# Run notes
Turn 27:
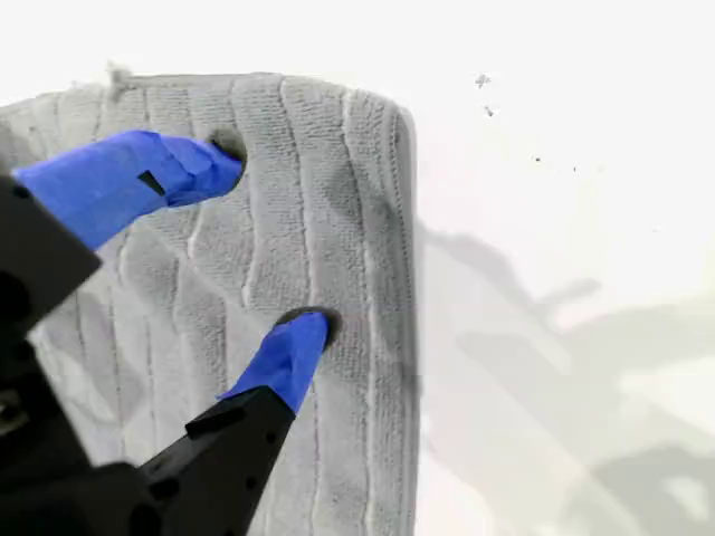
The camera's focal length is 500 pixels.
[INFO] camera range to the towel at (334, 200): 6.4 in.
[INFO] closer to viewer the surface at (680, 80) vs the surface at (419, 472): The surface at (680, 80).
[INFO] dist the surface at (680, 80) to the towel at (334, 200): 3.9 in.
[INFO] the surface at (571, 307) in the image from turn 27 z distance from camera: 6.0 in.
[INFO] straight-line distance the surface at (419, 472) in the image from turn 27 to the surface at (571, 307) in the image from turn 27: 3.2 in.
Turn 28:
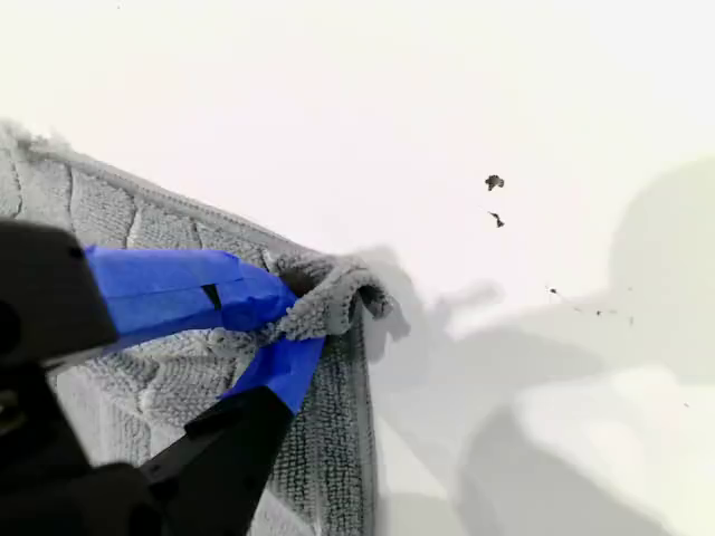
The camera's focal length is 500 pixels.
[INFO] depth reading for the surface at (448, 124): 4.7 in.
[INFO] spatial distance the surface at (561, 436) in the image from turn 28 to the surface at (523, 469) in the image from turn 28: 0.6 in.
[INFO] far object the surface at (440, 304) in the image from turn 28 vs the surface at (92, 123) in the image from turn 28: The surface at (92, 123) in the image from turn 28.
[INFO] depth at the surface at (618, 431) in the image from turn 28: 5.0 in.
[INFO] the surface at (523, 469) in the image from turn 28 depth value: 5.5 in.
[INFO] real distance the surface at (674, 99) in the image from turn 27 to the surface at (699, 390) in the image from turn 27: 3.1 in.
